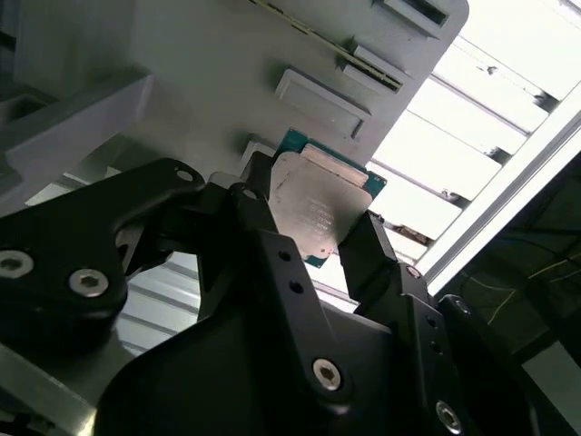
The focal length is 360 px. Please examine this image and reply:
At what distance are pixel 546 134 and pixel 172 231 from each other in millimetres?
242

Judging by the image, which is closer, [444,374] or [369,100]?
[444,374]

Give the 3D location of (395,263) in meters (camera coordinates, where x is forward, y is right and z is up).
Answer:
(0.127, 0.038, -0.017)

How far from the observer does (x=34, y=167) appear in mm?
124

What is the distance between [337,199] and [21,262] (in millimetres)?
110

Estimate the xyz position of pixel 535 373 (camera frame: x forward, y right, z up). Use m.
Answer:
(1.526, 1.056, -0.680)

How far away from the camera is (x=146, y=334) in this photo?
0.343 metres

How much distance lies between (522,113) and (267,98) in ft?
0.528

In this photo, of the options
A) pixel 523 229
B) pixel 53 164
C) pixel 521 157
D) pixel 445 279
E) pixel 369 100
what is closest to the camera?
pixel 53 164

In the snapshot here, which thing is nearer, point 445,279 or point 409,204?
point 409,204

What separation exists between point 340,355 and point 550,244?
57.33 inches

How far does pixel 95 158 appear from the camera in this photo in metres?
0.240

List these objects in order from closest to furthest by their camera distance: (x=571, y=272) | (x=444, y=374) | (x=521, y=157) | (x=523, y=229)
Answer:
(x=444, y=374), (x=521, y=157), (x=523, y=229), (x=571, y=272)

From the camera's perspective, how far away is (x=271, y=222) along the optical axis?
10.4 cm

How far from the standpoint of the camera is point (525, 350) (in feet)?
5.059

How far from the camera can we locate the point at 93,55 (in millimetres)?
206

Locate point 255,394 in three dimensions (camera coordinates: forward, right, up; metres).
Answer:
(0.064, -0.006, -0.032)

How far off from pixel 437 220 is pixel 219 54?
18.8 centimetres

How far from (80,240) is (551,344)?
1904 mm

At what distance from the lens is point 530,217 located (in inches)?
45.26

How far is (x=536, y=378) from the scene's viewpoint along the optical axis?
1.518 metres

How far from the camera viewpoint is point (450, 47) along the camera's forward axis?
0.675ft

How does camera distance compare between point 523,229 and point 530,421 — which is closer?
point 530,421
